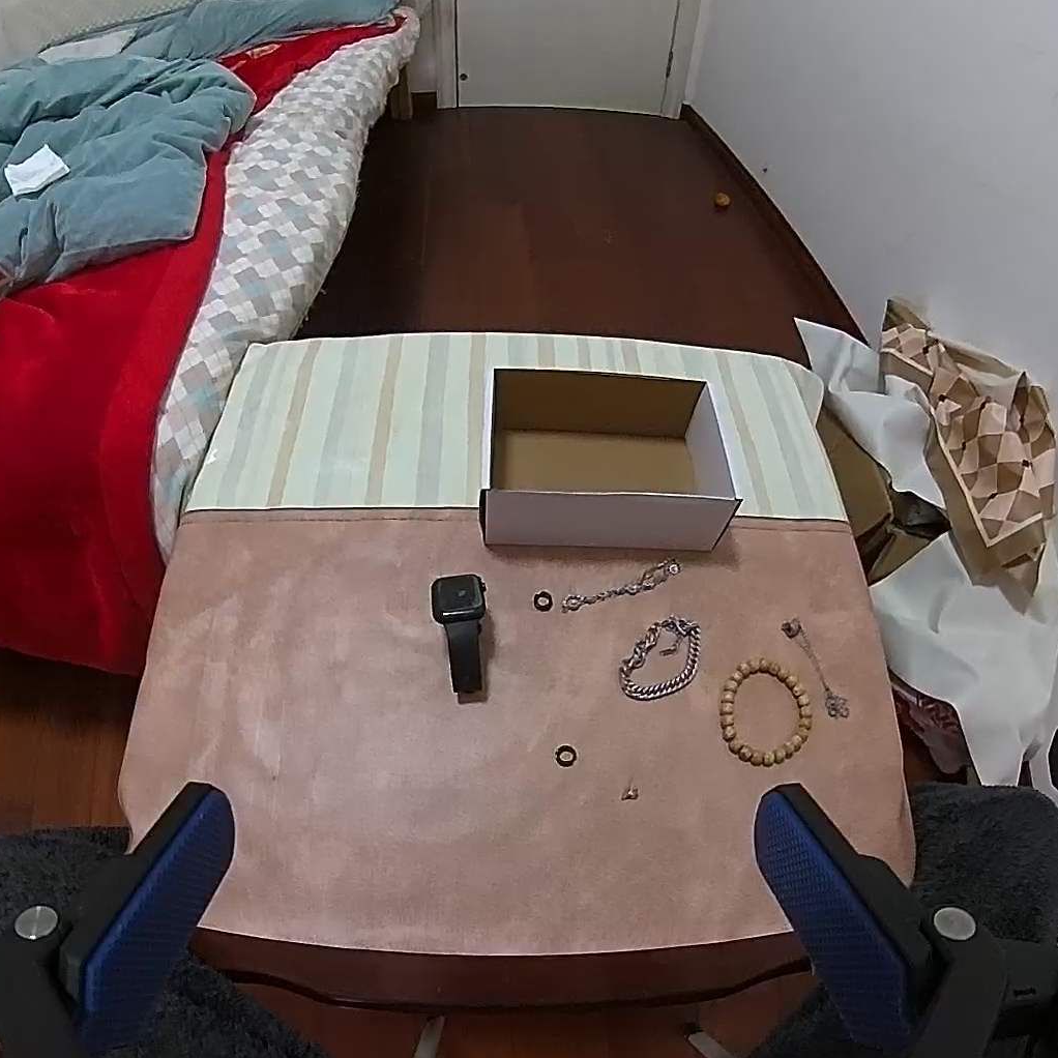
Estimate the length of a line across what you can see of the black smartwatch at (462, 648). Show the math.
True size ≈ 7.9 cm
Edges: (456, 574), (466, 694)
Size in pixels = √((466 - 456)² + (694 - 574)²) = 120 px
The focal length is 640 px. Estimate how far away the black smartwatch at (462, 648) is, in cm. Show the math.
Distance from the camera = focal length · true size / size in pixels = 640 · 7.9 / 120 = 42.1 cm
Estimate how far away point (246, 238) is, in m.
0.643
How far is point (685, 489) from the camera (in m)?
0.504
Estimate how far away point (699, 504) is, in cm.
42.3
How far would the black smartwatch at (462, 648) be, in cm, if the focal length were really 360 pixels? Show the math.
Distance from the camera = focal length · true size / size in pixels = 360 · 7.9 / 120 = 23.7 cm
